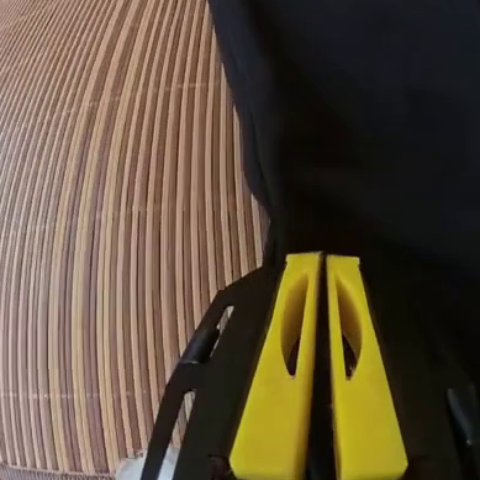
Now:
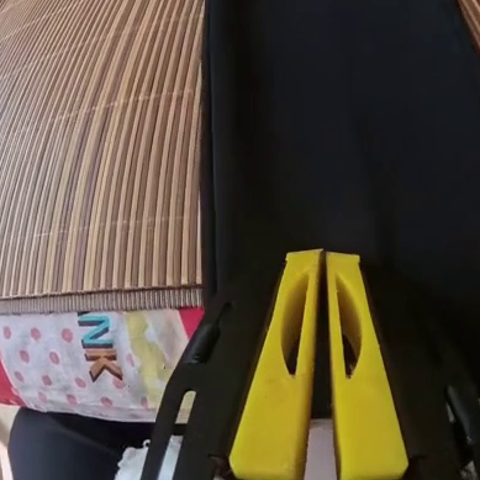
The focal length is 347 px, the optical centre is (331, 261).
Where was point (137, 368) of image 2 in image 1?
out of view
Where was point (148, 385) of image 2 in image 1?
out of view
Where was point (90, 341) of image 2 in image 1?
out of view
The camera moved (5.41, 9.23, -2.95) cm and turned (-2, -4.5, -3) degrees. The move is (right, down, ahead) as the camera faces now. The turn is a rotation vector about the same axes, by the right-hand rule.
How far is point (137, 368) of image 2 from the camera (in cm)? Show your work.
Match in image 1: out of view, so can't triangulate
Estimated depth ≈ 21.2 cm
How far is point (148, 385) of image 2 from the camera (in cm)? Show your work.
Match in image 1: out of view, so can't triangulate
Estimated depth ≈ 21.6 cm
